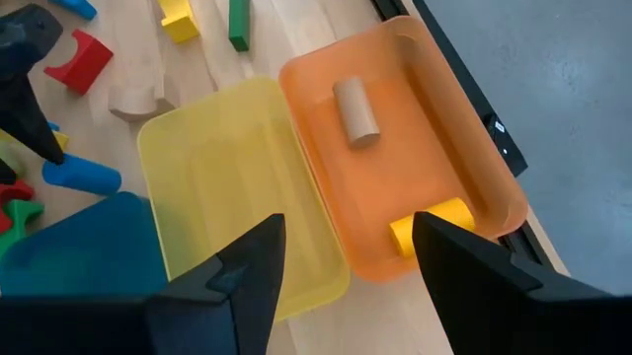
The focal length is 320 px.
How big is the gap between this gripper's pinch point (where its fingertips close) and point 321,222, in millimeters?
187

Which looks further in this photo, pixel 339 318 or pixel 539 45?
pixel 539 45

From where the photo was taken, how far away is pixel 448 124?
0.27 metres

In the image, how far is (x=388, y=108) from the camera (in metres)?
0.31

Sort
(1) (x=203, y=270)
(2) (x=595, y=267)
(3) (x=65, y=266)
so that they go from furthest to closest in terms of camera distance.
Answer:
(2) (x=595, y=267)
(3) (x=65, y=266)
(1) (x=203, y=270)

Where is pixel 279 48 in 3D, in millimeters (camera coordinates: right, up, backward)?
(-39, 139, -347)

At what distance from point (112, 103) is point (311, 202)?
0.776 ft

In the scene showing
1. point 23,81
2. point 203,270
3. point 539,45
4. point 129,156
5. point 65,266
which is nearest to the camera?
point 203,270

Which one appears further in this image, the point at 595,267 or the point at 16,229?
the point at 595,267

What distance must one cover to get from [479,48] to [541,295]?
4.515 ft

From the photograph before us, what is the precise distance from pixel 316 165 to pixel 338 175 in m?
0.02

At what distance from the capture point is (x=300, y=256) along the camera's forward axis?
0.29 metres

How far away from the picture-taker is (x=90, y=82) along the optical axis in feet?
1.20

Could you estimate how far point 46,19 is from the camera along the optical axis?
0.21m

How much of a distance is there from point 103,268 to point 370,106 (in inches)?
11.70

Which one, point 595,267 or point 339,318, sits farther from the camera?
point 595,267

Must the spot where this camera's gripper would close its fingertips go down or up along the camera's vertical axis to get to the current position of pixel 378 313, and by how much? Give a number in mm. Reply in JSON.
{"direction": "down", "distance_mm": 95}

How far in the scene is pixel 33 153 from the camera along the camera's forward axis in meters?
0.36

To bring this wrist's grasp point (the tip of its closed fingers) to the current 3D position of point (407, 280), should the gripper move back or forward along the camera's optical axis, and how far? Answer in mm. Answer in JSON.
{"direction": "forward", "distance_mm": 164}

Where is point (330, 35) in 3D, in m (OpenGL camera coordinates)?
(0.015, 0.152, -0.343)

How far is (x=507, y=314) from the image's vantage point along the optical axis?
62 mm

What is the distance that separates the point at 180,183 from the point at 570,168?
1215 millimetres

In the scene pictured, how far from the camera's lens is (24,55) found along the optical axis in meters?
0.19

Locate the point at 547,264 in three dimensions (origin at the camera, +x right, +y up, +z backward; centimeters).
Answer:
(17.8, -6.7, -24.6)

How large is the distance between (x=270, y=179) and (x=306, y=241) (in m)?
0.07

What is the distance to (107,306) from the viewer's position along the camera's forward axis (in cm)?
3.5

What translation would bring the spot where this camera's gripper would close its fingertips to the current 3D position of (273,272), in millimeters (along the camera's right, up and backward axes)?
(-23, -8, 18)
